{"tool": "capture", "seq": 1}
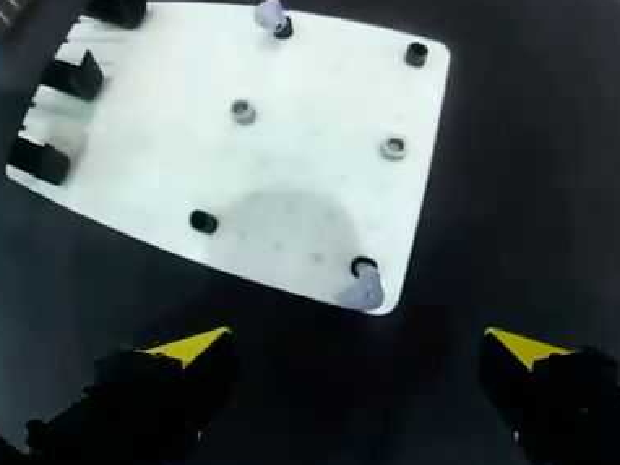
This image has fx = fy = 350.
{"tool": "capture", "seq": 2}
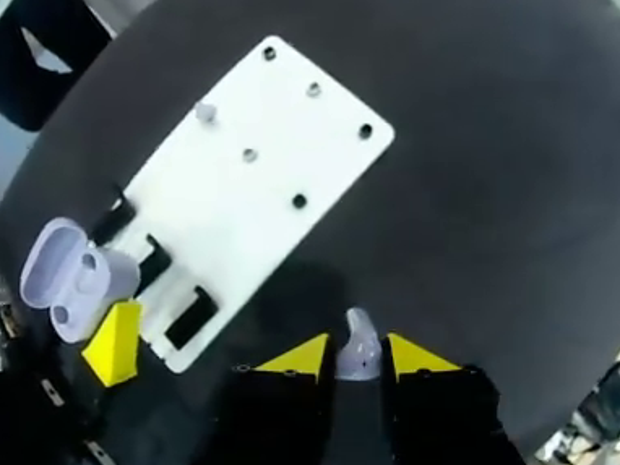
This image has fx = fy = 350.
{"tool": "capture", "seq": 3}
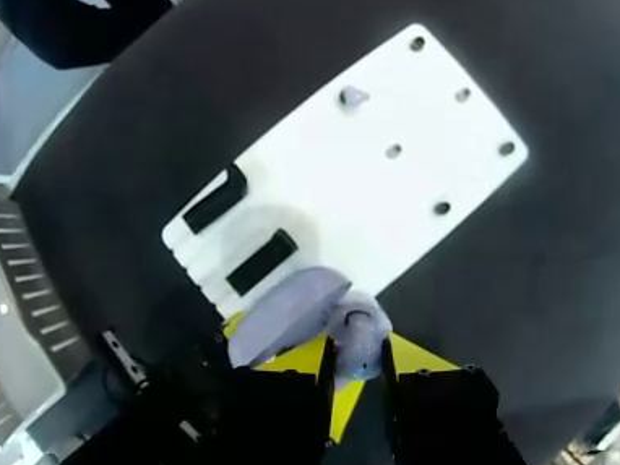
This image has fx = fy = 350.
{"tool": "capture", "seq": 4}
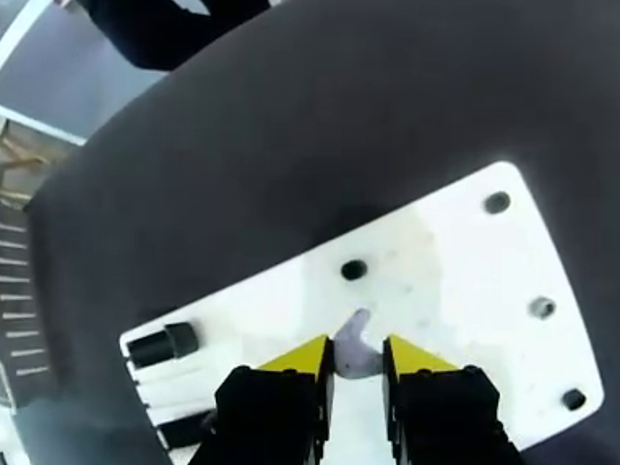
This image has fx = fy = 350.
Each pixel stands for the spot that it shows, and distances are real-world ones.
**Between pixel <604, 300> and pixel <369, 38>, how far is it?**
21.2 cm

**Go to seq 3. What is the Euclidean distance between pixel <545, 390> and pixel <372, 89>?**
33.8 cm

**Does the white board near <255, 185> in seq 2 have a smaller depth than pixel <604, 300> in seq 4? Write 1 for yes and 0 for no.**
0

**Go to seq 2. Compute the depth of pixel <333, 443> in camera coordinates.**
26.6 cm

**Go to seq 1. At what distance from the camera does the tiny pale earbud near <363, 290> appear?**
12.8 cm

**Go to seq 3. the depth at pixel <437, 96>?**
25.6 cm

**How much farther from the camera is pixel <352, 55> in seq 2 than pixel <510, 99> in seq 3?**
3.8 cm

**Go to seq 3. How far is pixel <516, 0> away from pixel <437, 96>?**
15.8 cm

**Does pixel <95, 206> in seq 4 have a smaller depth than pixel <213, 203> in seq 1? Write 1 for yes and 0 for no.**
0

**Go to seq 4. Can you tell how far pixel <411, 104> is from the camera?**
17.8 cm

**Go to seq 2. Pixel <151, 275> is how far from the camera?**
27.7 cm

